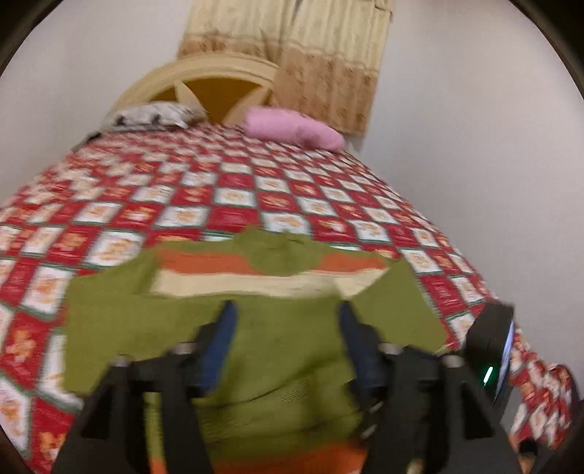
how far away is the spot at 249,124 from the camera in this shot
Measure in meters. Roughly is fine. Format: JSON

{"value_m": 1.00}

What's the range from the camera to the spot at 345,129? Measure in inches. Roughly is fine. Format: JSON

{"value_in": 60}

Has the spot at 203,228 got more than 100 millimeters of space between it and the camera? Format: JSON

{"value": true}

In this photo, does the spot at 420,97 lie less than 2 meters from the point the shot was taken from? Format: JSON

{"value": true}

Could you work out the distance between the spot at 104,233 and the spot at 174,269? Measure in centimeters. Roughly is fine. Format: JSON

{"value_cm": 17}

